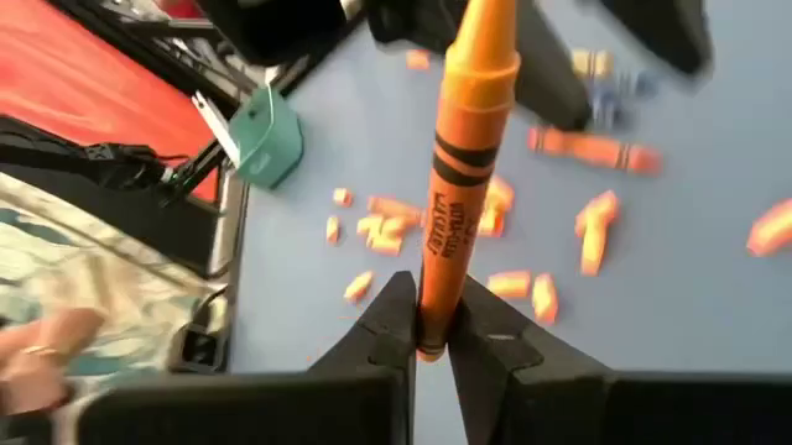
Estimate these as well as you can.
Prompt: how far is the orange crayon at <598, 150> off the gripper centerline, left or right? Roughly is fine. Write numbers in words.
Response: five inches right

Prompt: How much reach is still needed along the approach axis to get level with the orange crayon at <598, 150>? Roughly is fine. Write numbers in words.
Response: seven inches

